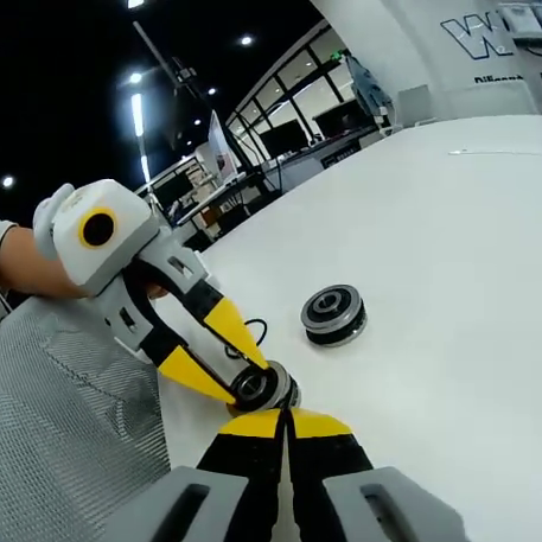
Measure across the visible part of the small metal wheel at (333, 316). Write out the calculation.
True size ≈ 3.9 cm
Endpoints: (304, 326), (363, 306)
Size in the image = √((363 - 304)² + (326 - 306)²) = 62 px
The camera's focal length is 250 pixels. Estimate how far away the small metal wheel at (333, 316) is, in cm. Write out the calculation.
Depth = focal length · true size / size in the image = 250 · 3.9 / 62 = 15.7 cm
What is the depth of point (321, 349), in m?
0.160
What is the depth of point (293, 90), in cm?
297.1
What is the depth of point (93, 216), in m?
0.094
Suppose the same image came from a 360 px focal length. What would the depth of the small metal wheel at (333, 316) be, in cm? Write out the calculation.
Depth = focal length · true size / size in the image = 360 · 3.9 / 62 = 22.6 cm
